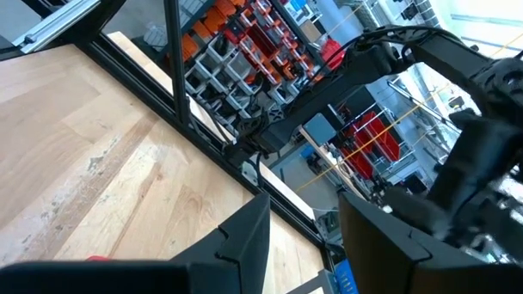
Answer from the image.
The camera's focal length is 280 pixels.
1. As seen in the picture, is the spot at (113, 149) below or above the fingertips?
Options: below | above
above
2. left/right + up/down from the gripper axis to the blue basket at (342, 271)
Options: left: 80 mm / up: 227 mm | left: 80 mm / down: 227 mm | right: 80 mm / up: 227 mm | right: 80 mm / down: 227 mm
right: 80 mm / down: 227 mm
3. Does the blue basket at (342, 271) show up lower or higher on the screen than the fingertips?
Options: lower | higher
lower
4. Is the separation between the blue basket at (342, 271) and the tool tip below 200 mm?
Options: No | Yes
No
